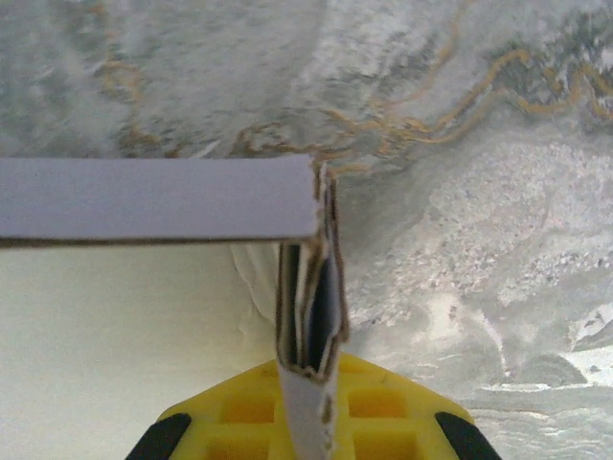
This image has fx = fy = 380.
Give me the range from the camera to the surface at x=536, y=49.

Looks like 10.2 centimeters.

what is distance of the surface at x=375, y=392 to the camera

7.2 centimeters or so.

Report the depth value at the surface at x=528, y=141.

It's 11.0 centimeters away.

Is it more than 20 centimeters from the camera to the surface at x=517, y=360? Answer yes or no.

No

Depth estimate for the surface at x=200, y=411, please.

6.5 centimeters.

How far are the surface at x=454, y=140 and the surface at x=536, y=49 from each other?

Approximately 3.2 centimeters.

